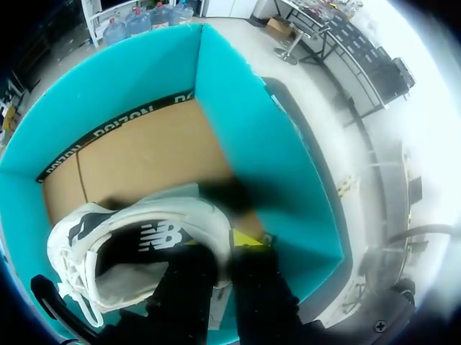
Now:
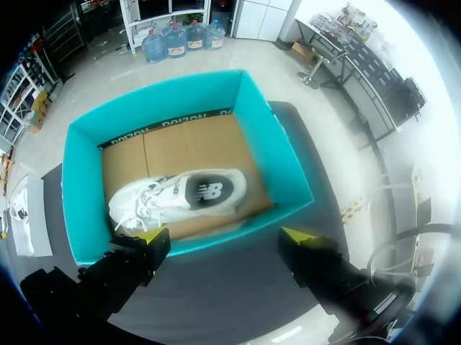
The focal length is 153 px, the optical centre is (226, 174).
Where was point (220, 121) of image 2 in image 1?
[175, 111]
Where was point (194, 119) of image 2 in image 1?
[137, 117]
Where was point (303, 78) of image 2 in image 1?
[281, 54]
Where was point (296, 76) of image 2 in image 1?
[273, 52]
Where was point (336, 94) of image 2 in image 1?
[316, 70]
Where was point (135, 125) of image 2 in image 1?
[63, 144]
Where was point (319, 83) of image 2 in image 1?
[298, 58]
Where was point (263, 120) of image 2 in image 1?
[249, 105]
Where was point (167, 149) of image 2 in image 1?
[105, 169]
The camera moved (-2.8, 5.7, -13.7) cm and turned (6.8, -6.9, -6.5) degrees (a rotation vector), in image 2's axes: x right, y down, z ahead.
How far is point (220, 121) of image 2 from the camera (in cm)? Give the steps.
Same point in image 1: (175, 111)
Lens distortion: too large to triangulate
Estimated depth ≈ 38.7 cm
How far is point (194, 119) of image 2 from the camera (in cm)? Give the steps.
Same point in image 1: (137, 117)
Lens distortion: too large to triangulate
Estimated depth ≈ 37.8 cm
